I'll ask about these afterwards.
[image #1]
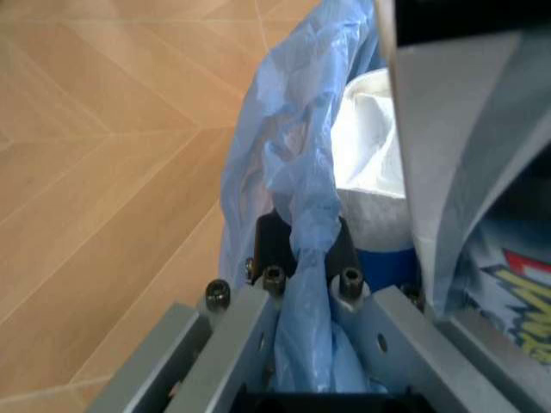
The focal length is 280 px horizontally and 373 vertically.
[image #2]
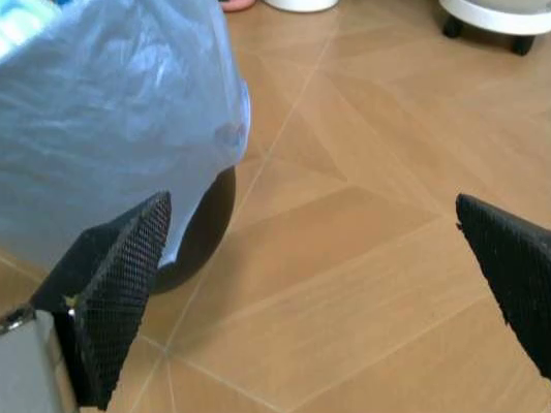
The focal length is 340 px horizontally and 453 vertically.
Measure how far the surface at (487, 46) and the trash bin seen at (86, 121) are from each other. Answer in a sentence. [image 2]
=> I get 1.346 m.
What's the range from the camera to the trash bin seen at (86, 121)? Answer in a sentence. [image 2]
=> It's roughly 0.229 m from the lens.
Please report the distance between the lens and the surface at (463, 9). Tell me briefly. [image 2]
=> Depth: 1.119 m.
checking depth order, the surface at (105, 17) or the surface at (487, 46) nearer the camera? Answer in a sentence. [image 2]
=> The surface at (105, 17) is in front.
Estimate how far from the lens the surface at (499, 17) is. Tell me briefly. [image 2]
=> 1.061 m.
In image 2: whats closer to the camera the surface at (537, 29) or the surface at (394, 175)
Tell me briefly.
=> Going with the surface at (394, 175).
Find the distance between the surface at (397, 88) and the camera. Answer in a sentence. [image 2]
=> It's 0.987 m away.
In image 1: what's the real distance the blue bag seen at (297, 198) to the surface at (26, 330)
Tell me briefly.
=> Somewhere around 0.514 m.
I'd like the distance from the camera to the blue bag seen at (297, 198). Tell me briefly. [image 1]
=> 0.115 m or so.
